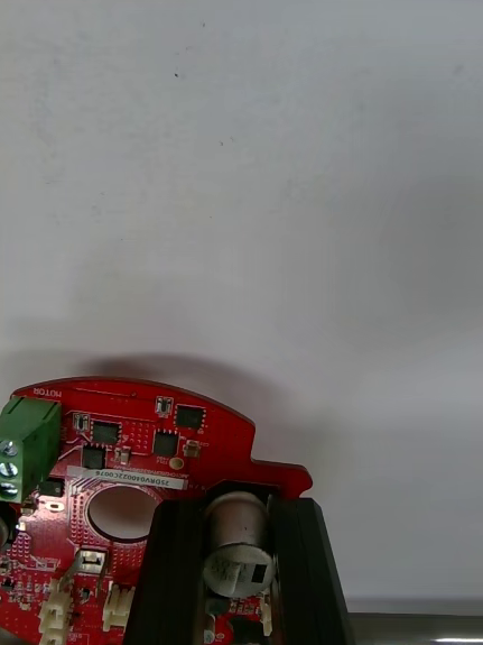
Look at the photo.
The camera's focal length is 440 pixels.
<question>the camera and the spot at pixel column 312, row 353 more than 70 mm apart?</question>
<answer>Yes</answer>
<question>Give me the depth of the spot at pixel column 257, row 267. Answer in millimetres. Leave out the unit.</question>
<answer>105</answer>
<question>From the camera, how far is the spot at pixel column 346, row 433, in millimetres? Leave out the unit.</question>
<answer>126</answer>
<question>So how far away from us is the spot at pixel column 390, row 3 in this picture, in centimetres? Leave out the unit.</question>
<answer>8.2</answer>
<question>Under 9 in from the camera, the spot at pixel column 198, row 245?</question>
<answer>Yes</answer>
